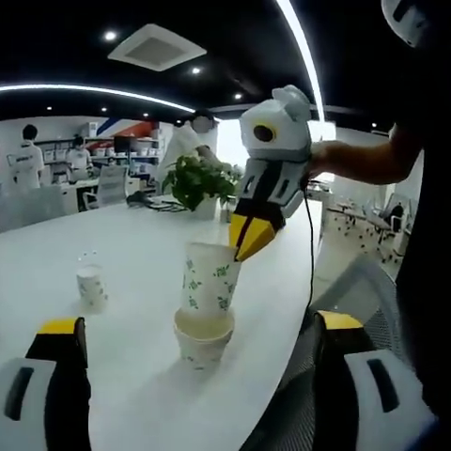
(1) Would the potted plant take up less room on the table than the small cup near (x=94, y=296)?
Solution: No.
(2) Suppose the planner flips the frame vertically. Which side, right or left, holds the small cup near (x=94, y=296)?
Solution: Left.
(3) Nudge the white paper cup near (x=203, y=338) a little leftward in the picture: are the small cup near (x=94, y=296) and the white paper cup near (x=203, y=338) then closer together or further apart?
Solution: Closer together.
(4) Does the small cup near (x=94, y=296) need a smaller clear spot on the shelf than the potted plant before the robot sets it down?
Solution: Yes.
(5) To make the white paper cup near (x=203, y=338) as far from the camera as the potted plant, which way would the white paper cup near (x=203, y=338) need to move, away from the camera or toward the camera?
Solution: Away from the camera.
(6) Would a stick that only spans the distance from the camera to the small cup near (x=94, y=296) be long enough to touch the potted plant from the camera?
Solution: No.
